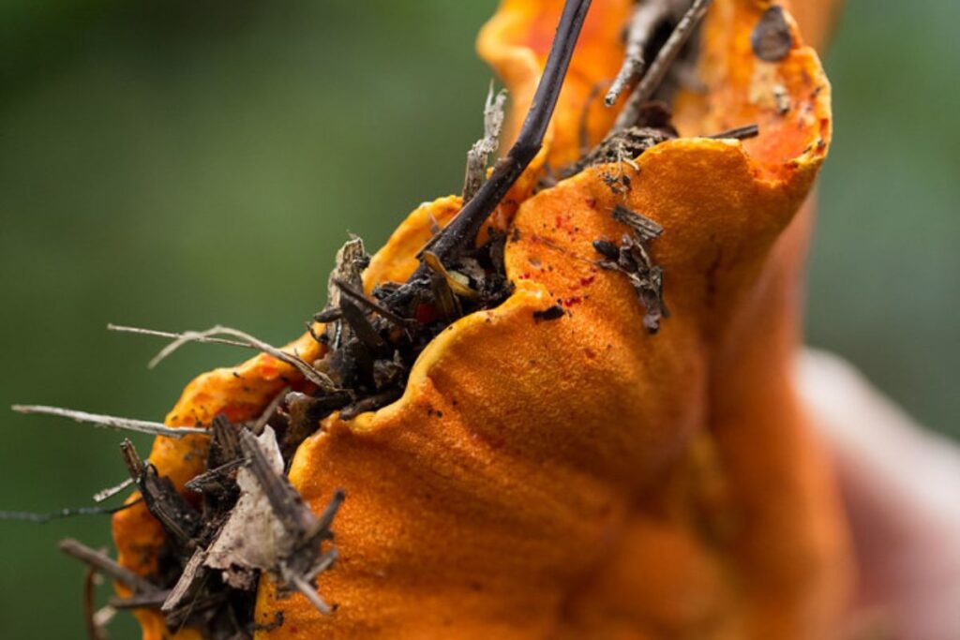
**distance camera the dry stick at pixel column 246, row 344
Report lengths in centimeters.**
Around 14.9 cm.

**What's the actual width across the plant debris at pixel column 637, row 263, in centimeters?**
Around 0.5 cm.

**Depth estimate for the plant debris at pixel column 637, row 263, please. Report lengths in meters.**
Around 0.153 m.

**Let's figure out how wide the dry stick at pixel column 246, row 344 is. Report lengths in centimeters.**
Around 0.1 cm.

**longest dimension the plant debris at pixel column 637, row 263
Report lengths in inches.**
Around 0.5 in.

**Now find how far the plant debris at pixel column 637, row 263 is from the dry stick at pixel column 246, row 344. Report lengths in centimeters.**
Around 4.1 cm.

